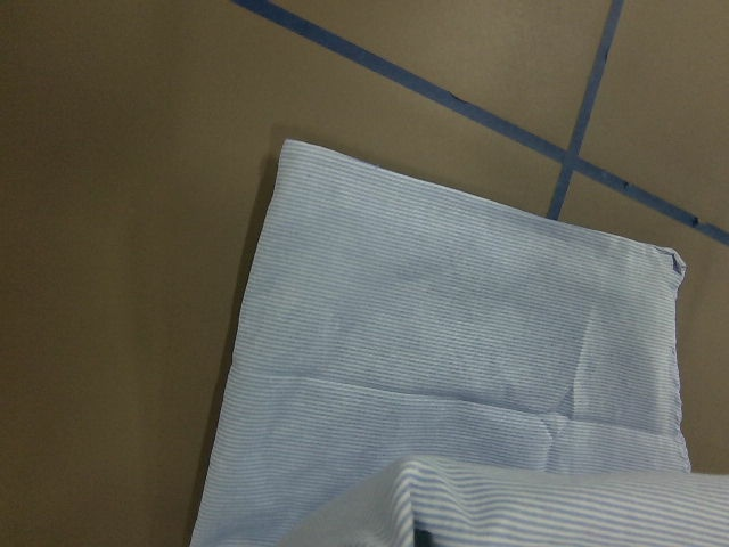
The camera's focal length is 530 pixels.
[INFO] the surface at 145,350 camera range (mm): 303
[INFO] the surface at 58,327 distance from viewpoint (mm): 290
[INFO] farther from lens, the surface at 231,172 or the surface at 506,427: surface at 506,427
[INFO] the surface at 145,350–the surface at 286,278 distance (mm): 90
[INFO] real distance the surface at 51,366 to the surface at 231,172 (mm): 146
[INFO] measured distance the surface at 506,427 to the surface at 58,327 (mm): 282
